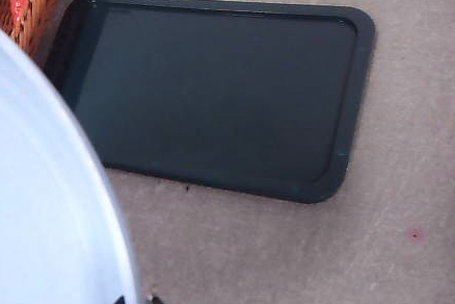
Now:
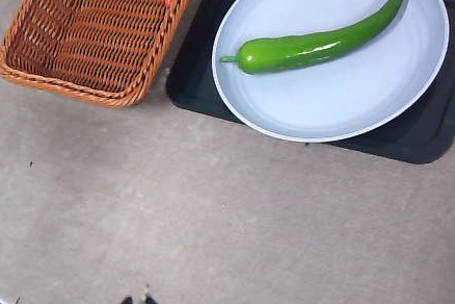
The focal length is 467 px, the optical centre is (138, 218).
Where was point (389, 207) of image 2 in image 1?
[284, 258]
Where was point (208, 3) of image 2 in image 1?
[66, 29]
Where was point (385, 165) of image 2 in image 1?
[275, 207]
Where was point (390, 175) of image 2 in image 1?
[281, 219]
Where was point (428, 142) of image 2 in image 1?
[319, 177]
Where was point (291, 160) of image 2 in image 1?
[172, 208]
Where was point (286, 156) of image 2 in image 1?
[166, 204]
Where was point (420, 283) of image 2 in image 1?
out of view
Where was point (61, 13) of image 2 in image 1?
out of view
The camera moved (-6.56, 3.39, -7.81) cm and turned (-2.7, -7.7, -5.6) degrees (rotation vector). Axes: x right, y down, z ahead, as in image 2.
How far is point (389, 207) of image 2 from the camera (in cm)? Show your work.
In image 1: (284, 258)
Lens distortion: small
Corrected for the turn = (284, 258) rotated by (2.7, 7.7, 5.6) degrees = (352, 255)
Parallax in y = 255 - 207 = 48 px
Pixels from centre = 255 - 218 = 37 px
Depth = (focal length · move down - pixels from centre · move ahead) / parallax = (467 · 3.39 - 37 · (-7.81)) / 48 = (1583.13 - (-288.97)) / 48 = 1872.1 / 48 = 39.0 cm
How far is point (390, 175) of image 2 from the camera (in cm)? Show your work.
In image 1: (281, 219)
Lens distortion: small
Corrected for the turn = (281, 219) rotated by (2.7, 7.7, 5.6) degrees = (353, 214)
Parallax in y = 214 - 175 = 39 px
Pixels from centre = 214 - 218 = -4 px
Depth = (focal length · move down - pixels from centre · move ahead) / parallax = (467 · 3.39 - (-4) · (-7.81)) / 39 = (1583.13 - 31.24) / 39 = 1551.89 / 39 = 39.8 cm
